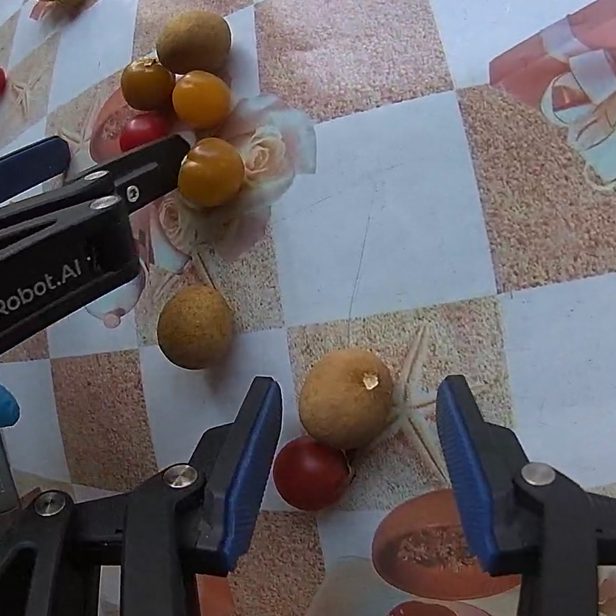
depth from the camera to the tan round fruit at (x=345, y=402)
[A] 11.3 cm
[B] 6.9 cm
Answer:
[A] 11.3 cm
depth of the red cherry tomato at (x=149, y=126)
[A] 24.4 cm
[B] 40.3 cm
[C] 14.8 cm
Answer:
[C] 14.8 cm
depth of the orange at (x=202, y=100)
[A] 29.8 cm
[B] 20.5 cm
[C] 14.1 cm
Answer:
[C] 14.1 cm
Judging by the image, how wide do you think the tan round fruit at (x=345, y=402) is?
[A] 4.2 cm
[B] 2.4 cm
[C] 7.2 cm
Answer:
[B] 2.4 cm
